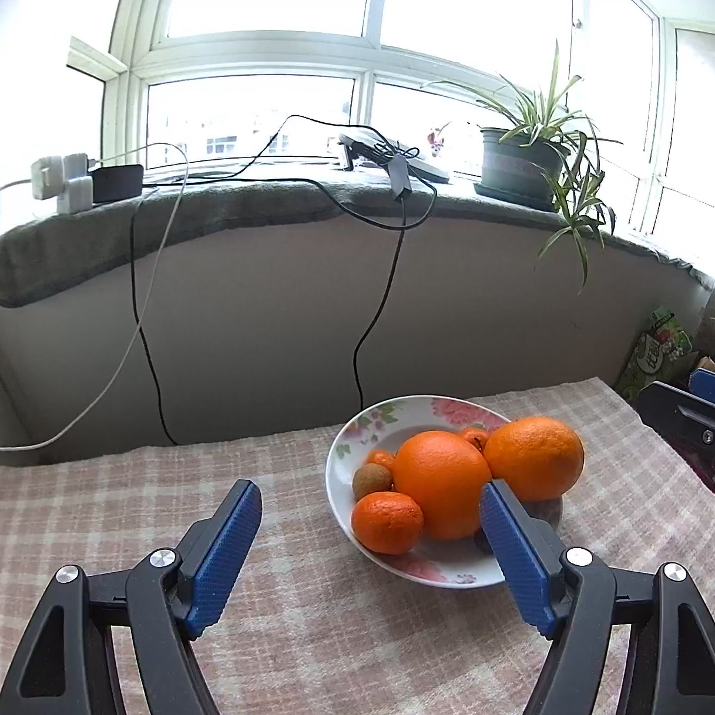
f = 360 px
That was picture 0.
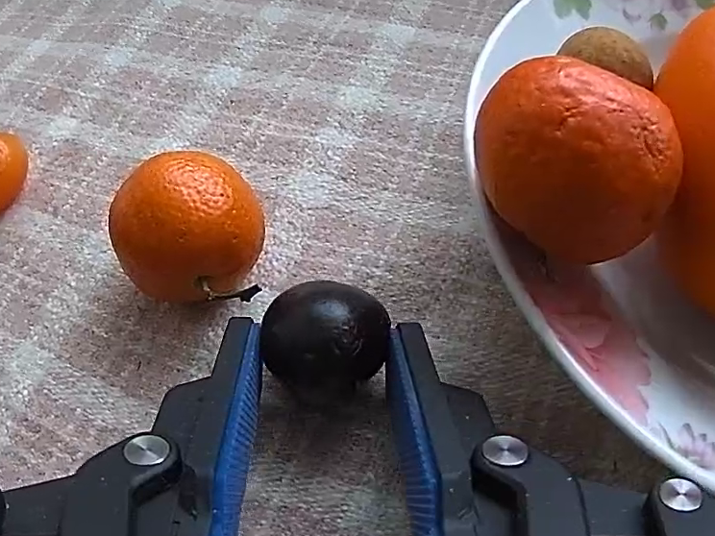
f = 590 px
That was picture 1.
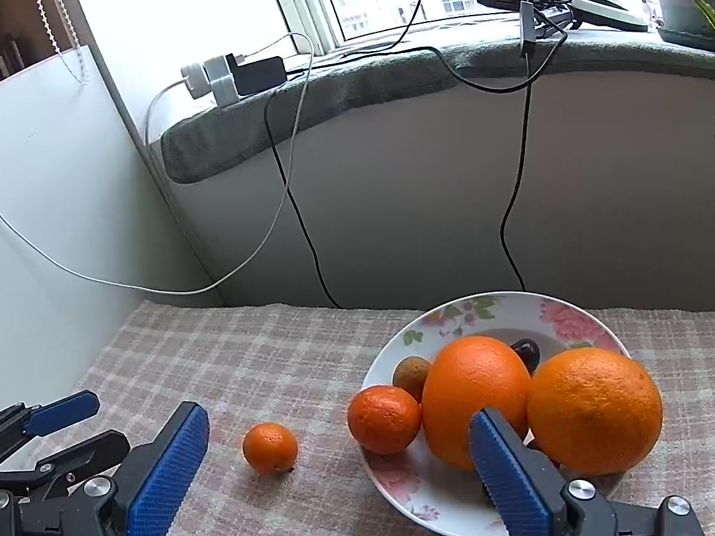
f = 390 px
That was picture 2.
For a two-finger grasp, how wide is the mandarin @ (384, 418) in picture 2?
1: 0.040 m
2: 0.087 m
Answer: 1
